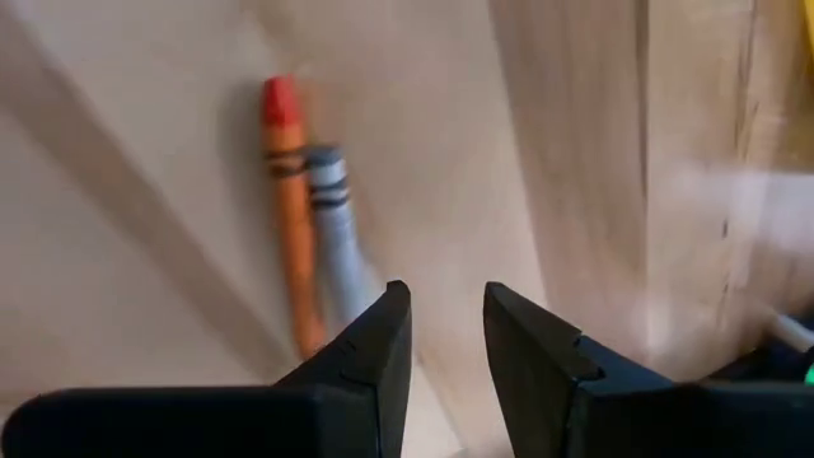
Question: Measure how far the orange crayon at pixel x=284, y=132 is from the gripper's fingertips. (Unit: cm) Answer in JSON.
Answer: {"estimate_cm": 5.9}

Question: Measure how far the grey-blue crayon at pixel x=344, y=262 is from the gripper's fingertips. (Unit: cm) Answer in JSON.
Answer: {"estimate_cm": 3.1}

